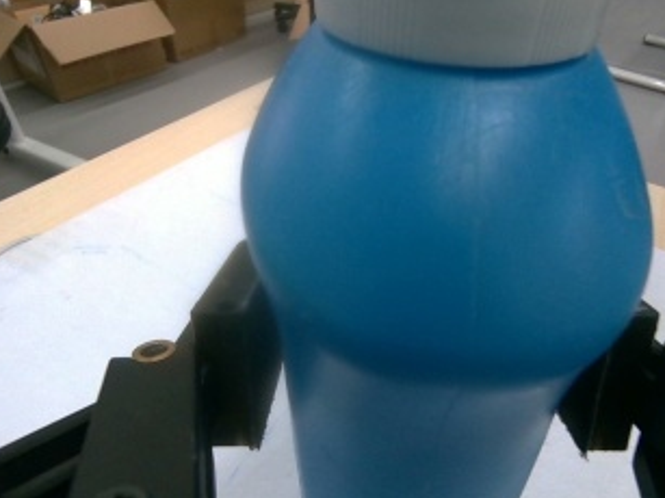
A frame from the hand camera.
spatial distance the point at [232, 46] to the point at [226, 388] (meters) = 2.761
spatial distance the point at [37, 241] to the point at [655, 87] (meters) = 2.758
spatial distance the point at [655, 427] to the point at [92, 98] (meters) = 2.334
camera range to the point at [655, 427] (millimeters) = 70
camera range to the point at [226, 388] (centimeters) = 7.8
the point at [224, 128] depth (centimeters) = 44.8
